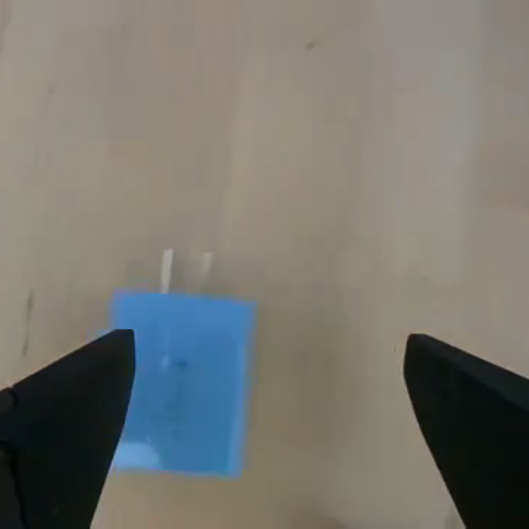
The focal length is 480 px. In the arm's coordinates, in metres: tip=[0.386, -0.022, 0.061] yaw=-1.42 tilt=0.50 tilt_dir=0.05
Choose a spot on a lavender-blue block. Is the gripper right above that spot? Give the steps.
Lavender-blue block: pixel (182, 384)
Where the gripper would land: (250, 348)
Error right in the image ~ -0.020 m
Error up in the image ~ -0.010 m
Image right, in the arm's axes = (cos(yaw), sin(yaw)) = (cos(-1.42), sin(-1.42)) = (0.150, -0.989)
Image up, in the arm's axes = (-sin(yaw), cos(yaw)) = (0.989, 0.150)
Move = error right * image right + error up * image up = -0.020 * (0.150, -0.989) + (-0.010) * (0.989, 0.150) = (-0.013, 0.018) m
New position = tip + move = (0.386, -0.022) + (-0.013, 0.018) = (0.373, -0.004) m
Length of the move = sqrt((-0.013)**2 + 0.018**2) = 0.022 m
Lined up (within 0.02 m)? 0.022 >= 0.02, so no
